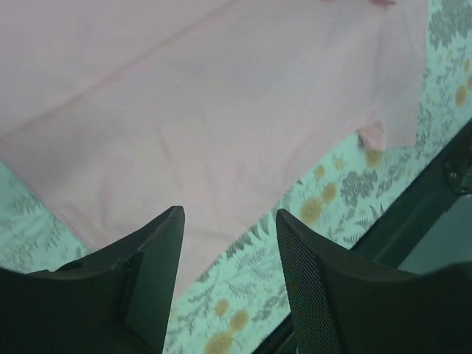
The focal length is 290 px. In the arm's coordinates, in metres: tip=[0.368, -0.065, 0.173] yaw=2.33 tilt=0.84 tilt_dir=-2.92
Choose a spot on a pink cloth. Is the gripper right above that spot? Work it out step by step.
Pink cloth: at (144, 106)
Spot straight below the gripper: (149, 171)
Error right in the picture ≈ -0.002 m
Error up in the picture ≈ 0.063 m
Picture right, in the arm's axes = (cos(yaw), sin(yaw)) = (cos(2.33), sin(2.33)) = (-0.688, 0.725)
Picture up, in the arm's axes = (-sin(yaw), cos(yaw)) = (-0.725, -0.688)
Move = error right · picture right + error up · picture up = -0.002 · (-0.688, 0.725) + 0.063 · (-0.725, -0.688) = (-0.044, -0.045) m
New position = tip + move = (0.368, -0.065) + (-0.044, -0.045) = (0.324, -0.110) m
Length of the move = √((-0.044)² + (-0.045)²) = 0.063 m
Lined up (within 0.02 m)? 0.063 ≥ 0.02, so no
